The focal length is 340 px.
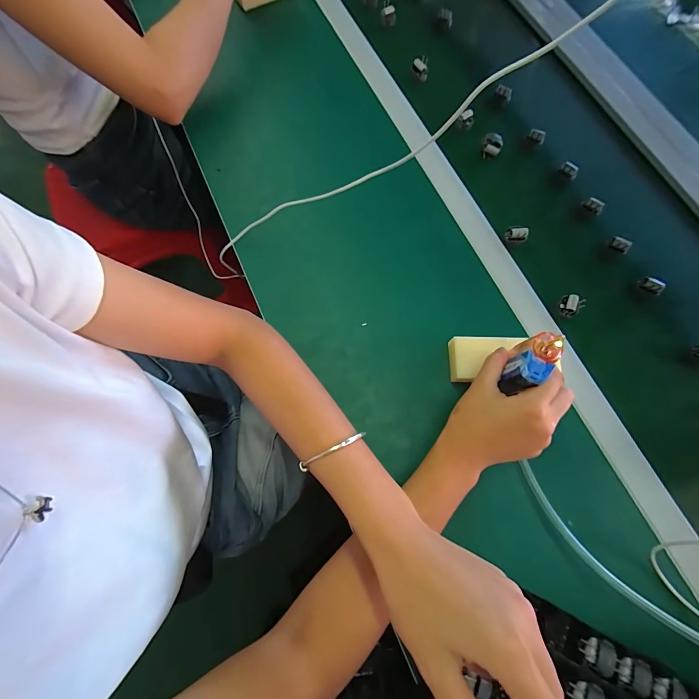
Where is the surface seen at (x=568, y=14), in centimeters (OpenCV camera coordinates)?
(44.9, -68.6, 69.3)

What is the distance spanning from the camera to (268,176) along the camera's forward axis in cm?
50.8

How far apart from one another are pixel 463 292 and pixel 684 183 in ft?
1.369

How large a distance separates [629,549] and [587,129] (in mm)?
586

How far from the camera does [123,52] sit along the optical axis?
15.55 inches

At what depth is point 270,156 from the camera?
0.511 m

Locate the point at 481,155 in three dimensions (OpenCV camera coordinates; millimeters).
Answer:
(202, -297, 517)

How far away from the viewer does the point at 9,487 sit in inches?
7.15

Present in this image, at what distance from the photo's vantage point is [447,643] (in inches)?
7.60

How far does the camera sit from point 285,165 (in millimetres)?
511

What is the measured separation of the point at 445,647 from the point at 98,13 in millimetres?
661

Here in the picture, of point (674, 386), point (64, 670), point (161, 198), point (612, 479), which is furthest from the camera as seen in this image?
point (161, 198)

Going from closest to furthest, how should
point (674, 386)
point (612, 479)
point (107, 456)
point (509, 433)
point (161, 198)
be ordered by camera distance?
point (107, 456), point (509, 433), point (612, 479), point (674, 386), point (161, 198)

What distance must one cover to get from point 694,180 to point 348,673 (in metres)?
0.774

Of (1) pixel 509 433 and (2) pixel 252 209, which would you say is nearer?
(1) pixel 509 433

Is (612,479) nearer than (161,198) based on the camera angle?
Yes

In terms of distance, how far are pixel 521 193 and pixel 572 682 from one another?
57.0 centimetres

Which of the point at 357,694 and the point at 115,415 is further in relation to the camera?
the point at 357,694

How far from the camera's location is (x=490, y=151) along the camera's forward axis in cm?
51.3

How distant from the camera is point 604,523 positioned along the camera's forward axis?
0.372 meters

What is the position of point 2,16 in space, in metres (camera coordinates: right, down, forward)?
(-0.419, -0.402, 0.409)

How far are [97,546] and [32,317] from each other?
14.5 cm

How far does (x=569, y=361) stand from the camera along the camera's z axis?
0.415 metres
